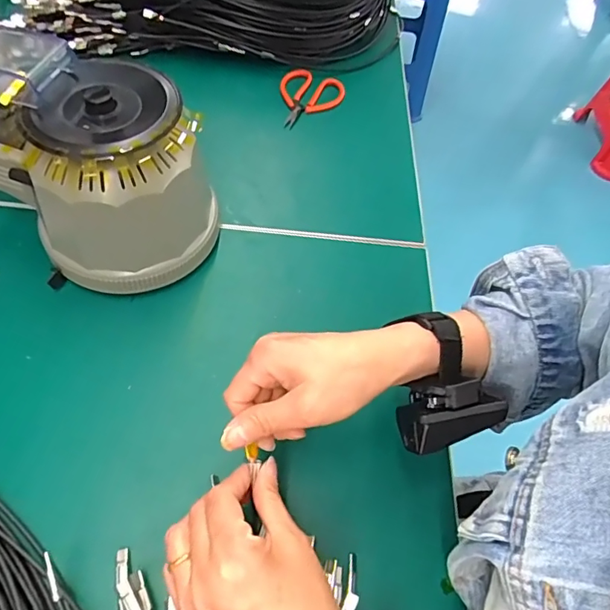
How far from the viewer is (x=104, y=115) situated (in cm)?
34.9

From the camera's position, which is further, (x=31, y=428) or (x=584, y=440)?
(x=31, y=428)

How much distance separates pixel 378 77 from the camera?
70.0 cm

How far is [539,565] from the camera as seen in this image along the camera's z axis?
222 mm

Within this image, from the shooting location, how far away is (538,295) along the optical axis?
0.348 m

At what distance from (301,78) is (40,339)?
0.465m

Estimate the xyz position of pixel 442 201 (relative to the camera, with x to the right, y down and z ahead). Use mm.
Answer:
(547, -419, 1944)

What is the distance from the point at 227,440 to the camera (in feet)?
0.957

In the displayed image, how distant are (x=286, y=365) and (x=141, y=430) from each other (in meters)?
0.159

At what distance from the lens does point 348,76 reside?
2.150 ft

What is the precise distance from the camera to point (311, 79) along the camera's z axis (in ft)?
2.079

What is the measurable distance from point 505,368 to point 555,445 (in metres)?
0.100

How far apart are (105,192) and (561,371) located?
1.170 feet

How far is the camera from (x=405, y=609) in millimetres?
327

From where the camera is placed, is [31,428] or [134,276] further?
[134,276]

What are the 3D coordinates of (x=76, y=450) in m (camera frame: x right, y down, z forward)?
(-0.176, 0.111, 0.359)

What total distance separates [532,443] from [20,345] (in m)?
0.388

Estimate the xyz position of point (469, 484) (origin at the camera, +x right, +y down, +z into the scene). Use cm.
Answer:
(15.9, 17.5, 48.0)

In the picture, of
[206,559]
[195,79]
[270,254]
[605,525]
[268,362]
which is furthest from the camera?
[195,79]

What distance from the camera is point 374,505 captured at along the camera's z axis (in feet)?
1.175

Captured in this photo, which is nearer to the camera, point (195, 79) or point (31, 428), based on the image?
point (31, 428)

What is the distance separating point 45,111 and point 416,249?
0.352 metres

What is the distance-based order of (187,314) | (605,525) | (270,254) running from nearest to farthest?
(605,525) < (187,314) < (270,254)
